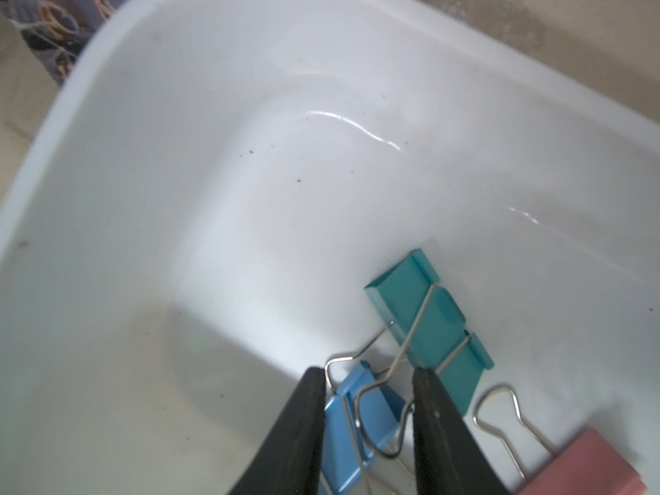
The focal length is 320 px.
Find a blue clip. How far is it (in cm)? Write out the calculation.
Position in the image: (446, 348)
Opposite edges: (391, 268), (473, 395)
Size in the image = sqrt((473 - 391)^2 + (395 - 268)^2) = 151 px
Physical size: about 5.7 cm
Distance from the camera = focal length * physical size / size in the image = 320 * 5.7 / 151 = 12.1 cm
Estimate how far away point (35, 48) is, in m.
0.12
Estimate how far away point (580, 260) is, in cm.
13.2
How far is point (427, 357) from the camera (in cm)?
12.3
